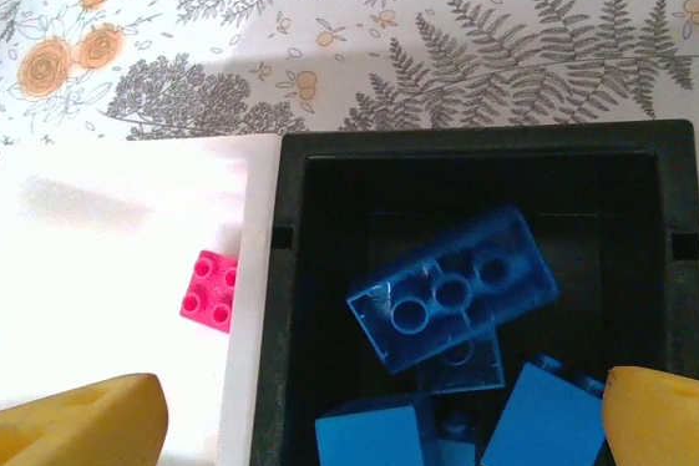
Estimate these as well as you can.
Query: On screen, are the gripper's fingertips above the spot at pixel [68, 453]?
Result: Yes.
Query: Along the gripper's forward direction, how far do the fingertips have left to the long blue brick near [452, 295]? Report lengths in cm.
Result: Estimated 6.9 centimetres.
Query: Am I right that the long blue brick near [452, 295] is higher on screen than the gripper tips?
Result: Yes.
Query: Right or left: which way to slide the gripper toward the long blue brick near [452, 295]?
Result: I'd say right.
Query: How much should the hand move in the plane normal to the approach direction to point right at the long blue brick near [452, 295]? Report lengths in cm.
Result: It's 2.5 centimetres right and 2.5 centimetres down.
